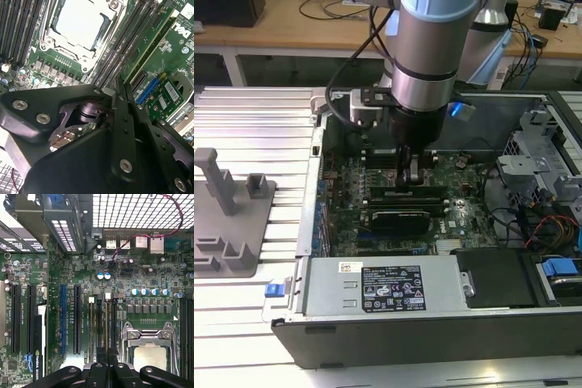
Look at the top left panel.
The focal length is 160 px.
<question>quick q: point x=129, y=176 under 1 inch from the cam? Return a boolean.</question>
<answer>False</answer>
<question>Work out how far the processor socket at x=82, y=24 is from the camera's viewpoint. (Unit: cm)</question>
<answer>The processor socket at x=82, y=24 sits about 17.3 centimeters away.</answer>
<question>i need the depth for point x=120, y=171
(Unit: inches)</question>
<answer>I'd estimate 2.4 inches.</answer>
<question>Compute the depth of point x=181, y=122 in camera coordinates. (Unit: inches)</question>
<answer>9.2 inches, roughly.</answer>
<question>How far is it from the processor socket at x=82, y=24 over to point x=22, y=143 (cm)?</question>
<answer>~14.3 centimeters</answer>
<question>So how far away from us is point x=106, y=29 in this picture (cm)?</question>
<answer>I'd estimate 17.5 centimeters.</answer>
